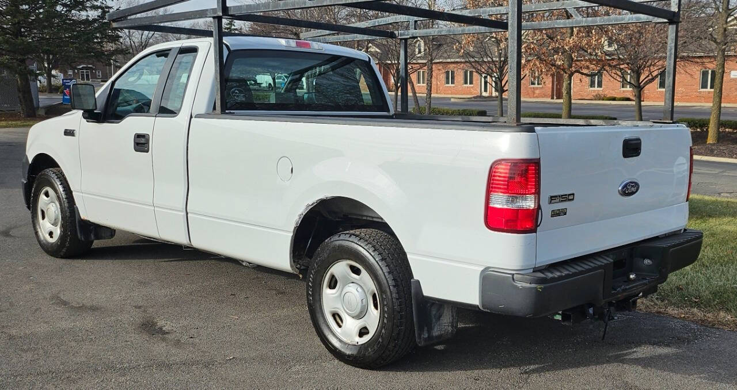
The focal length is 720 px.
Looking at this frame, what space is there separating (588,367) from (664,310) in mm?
1398

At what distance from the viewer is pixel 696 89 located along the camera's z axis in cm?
5009

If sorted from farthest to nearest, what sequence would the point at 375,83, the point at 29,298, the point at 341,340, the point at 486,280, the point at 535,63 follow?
1. the point at 535,63
2. the point at 375,83
3. the point at 29,298
4. the point at 341,340
5. the point at 486,280

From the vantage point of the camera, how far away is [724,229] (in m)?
7.84

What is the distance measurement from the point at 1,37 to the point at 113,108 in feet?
83.5

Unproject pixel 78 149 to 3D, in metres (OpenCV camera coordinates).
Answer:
(-2.49, -0.39, 6.19)

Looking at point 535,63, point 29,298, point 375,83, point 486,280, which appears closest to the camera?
point 486,280

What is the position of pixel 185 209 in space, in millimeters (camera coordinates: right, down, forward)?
(-1323, 102, 5199)

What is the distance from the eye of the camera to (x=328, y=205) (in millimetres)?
4477

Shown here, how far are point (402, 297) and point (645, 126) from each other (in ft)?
6.08

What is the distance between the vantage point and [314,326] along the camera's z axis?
4461 mm

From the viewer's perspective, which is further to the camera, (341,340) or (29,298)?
(29,298)

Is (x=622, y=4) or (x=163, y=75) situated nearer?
(x=622, y=4)

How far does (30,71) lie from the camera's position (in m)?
29.6

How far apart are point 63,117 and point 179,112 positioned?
5.86 feet

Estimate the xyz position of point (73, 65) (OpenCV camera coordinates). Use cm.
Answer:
(-1474, -646, 3600)

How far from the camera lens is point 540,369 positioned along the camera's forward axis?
4223 mm

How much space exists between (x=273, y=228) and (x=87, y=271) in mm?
2529

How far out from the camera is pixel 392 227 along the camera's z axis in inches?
154

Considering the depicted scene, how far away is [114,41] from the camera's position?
1220 inches

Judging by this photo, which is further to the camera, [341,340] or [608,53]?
[608,53]

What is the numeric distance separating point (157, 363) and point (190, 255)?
9.02 feet

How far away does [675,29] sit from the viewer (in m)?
5.13
